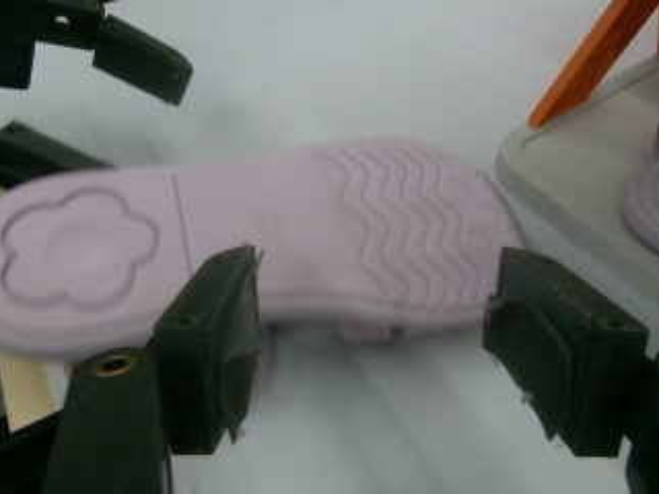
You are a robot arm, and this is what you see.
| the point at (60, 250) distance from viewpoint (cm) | 12 |
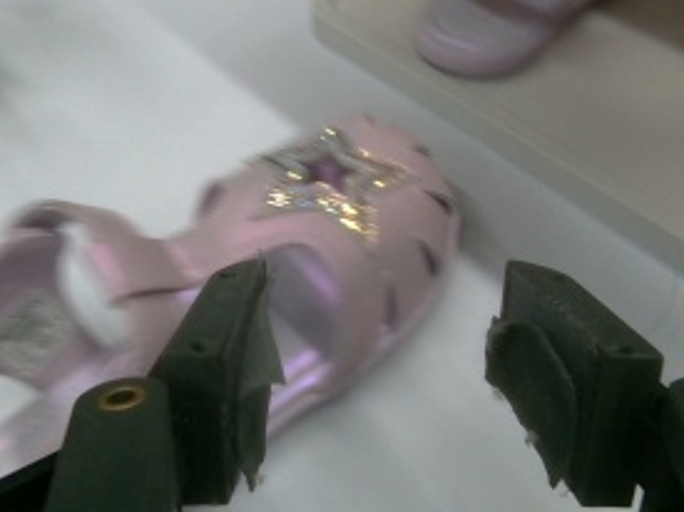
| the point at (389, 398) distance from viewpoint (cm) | 17 |
